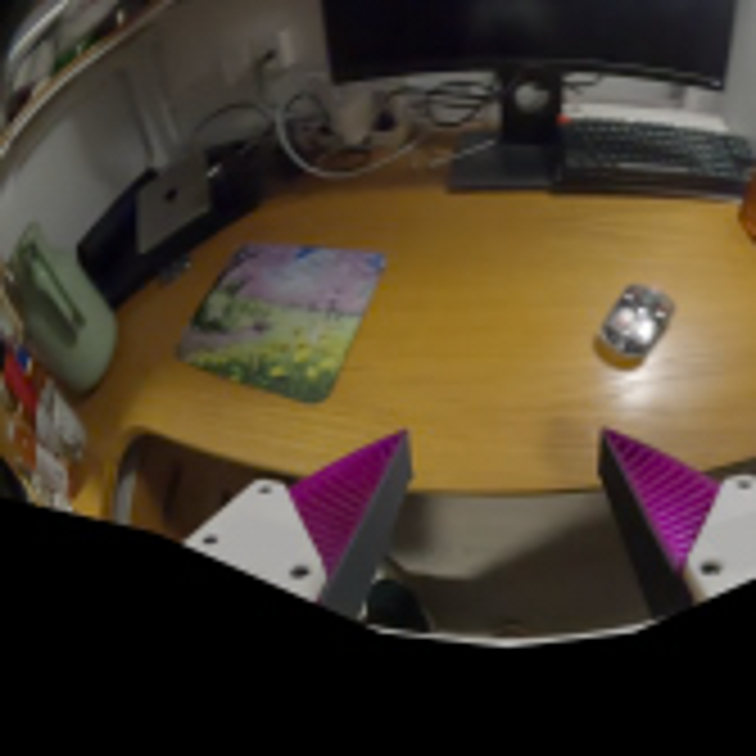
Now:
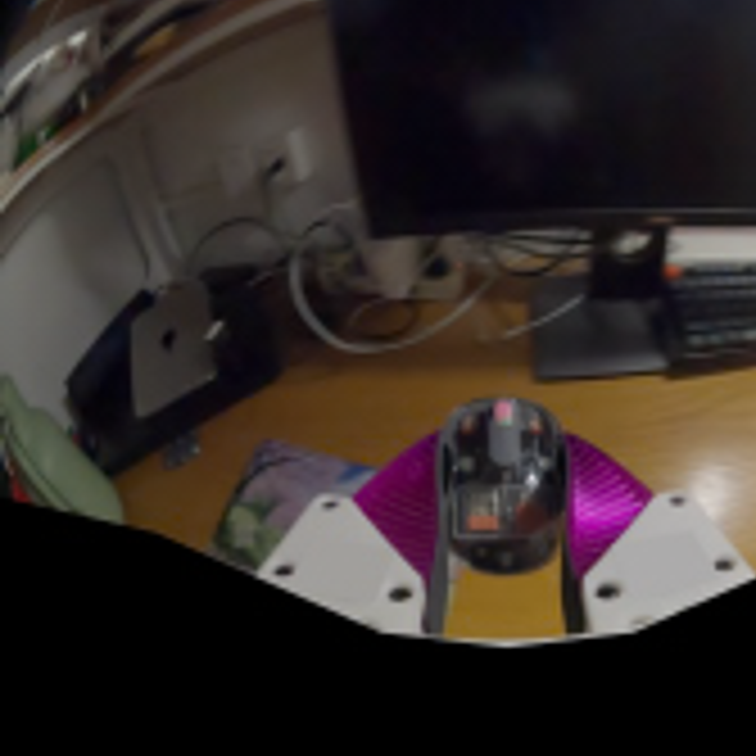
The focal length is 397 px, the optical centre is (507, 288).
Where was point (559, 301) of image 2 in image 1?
[475, 142]
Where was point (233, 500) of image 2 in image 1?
[212, 289]
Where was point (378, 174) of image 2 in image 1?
[341, 41]
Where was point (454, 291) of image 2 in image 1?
[399, 140]
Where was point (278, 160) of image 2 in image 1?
[270, 52]
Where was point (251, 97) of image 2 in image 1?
[250, 8]
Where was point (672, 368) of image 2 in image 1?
[555, 187]
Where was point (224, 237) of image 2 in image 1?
[218, 121]
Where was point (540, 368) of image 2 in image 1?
[452, 182]
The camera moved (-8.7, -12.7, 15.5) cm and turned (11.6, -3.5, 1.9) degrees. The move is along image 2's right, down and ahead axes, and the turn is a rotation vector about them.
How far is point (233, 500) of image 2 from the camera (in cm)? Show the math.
In image 1: (212, 289)
Lens distortion: too large to triangulate
Estimated depth ≈ 30.4 cm
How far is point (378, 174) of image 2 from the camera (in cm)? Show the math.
In image 1: (341, 41)
Lens distortion: too large to triangulate
Estimated depth ≈ 32.7 cm
